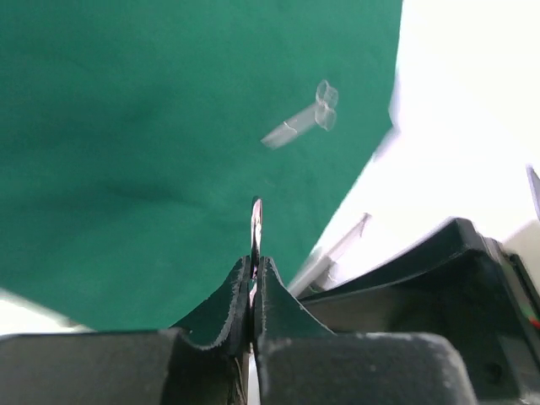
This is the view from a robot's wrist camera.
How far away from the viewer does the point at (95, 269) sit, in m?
Its depth is about 0.221 m.
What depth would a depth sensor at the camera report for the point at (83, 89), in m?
Close to 0.174 m.
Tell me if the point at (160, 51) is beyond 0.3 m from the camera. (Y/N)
N
